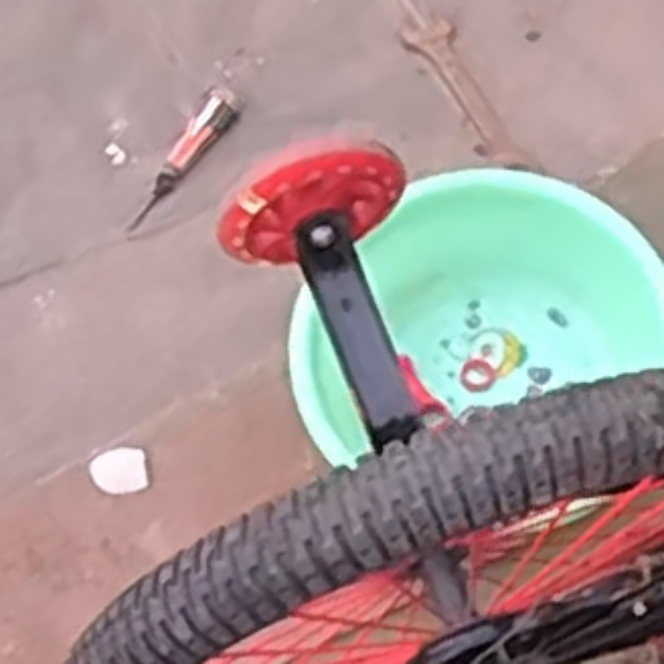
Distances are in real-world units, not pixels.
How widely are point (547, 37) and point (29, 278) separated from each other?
0.643 metres

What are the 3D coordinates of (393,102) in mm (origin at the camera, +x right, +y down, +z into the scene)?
(70, -260, 1534)

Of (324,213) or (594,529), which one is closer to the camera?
(324,213)

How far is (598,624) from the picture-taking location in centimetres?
82.2

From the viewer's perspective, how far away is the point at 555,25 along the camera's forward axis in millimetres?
1551

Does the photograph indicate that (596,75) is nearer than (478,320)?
No

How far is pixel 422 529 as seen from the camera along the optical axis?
62.9 cm

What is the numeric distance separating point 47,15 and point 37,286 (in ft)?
1.166

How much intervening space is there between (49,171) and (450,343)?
1.615 feet

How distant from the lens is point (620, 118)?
1482 millimetres

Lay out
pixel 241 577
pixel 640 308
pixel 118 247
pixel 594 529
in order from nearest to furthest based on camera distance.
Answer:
pixel 241 577 < pixel 594 529 < pixel 640 308 < pixel 118 247

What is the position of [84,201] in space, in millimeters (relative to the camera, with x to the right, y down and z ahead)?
(-273, -143, 1487)

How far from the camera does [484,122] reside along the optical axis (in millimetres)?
1507

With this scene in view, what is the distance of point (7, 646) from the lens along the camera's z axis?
127.7 cm

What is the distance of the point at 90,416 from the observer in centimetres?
137.5

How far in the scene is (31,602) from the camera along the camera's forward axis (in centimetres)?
129.4

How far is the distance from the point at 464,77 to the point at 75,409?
0.572 meters

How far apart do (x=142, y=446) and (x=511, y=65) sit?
601mm

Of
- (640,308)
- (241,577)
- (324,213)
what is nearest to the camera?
(241,577)

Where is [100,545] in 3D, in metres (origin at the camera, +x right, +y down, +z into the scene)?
(-0.227, 0.210, 1.311)

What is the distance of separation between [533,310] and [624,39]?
0.384 meters

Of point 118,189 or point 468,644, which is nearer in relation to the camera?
point 468,644

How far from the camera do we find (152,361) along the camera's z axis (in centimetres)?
139.8
